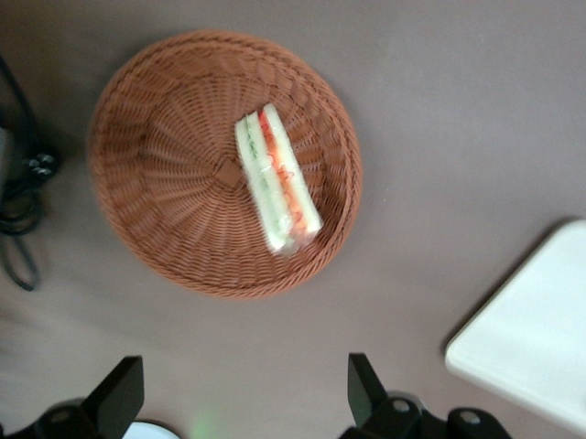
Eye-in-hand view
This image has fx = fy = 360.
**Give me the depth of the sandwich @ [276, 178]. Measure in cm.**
about 33.1 cm

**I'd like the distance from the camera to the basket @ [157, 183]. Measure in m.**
about 0.416 m

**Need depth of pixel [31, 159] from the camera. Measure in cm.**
about 39.9 cm

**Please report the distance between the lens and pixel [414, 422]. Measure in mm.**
about 99 mm

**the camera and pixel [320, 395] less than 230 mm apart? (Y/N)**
N

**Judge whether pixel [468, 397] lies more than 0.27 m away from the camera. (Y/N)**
Y

